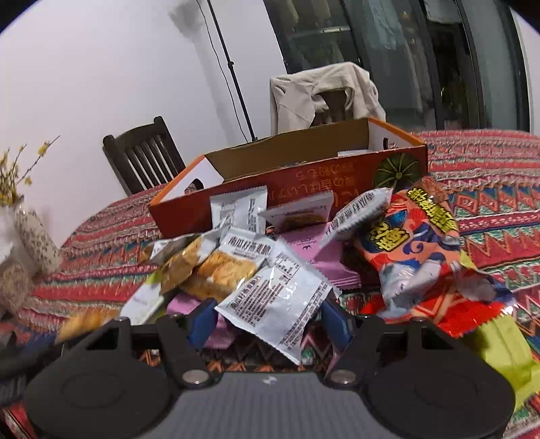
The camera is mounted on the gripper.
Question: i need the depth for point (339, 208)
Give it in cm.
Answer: 25.1

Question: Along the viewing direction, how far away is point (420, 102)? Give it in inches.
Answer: 73.0

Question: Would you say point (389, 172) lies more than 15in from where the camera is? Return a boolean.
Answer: false

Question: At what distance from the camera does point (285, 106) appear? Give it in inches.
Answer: 41.2

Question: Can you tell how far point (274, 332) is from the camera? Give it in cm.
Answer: 12.3

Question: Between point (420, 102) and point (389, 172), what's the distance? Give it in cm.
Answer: 250.8

